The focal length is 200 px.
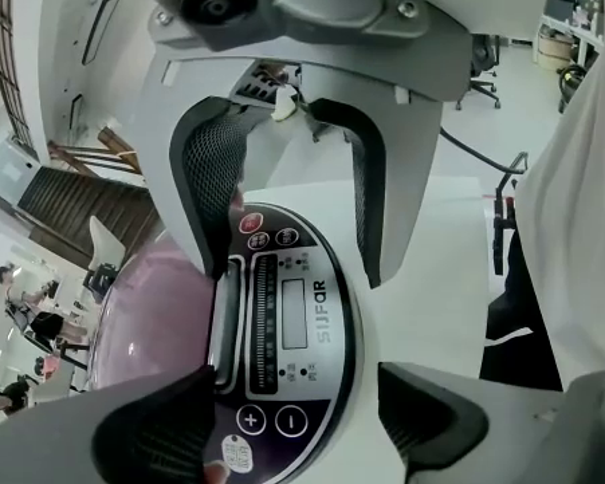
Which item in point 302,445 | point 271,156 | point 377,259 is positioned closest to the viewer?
point 302,445

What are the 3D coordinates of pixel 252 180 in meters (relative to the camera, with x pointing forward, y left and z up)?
(1.695, 0.420, 0.537)

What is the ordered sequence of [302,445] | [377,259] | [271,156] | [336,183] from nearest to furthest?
[302,445]
[377,259]
[336,183]
[271,156]

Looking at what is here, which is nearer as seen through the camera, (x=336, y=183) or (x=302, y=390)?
(x=302, y=390)

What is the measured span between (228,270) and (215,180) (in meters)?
0.06

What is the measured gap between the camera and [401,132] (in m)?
0.08

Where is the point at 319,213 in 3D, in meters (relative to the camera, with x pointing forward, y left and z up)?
(0.427, -0.037, 0.060)

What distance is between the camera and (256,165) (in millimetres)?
1817

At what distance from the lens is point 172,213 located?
10.8 cm

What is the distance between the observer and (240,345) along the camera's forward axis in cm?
10.0

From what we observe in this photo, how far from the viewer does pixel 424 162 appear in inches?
3.60

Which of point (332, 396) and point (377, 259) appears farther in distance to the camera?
point (377, 259)

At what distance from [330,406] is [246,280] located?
87mm

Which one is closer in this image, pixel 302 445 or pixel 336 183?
pixel 302 445

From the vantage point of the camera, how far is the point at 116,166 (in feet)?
7.28

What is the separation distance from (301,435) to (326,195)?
1.408 feet

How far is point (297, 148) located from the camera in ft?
6.12

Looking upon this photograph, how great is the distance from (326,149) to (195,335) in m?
2.06

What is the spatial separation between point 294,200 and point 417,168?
410 millimetres

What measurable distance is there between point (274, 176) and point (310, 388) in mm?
1625

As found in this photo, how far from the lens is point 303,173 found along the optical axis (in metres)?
1.85

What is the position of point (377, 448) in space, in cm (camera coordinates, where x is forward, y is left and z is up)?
(16.8, -9.9, -25.2)

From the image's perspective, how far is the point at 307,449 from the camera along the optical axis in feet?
0.22
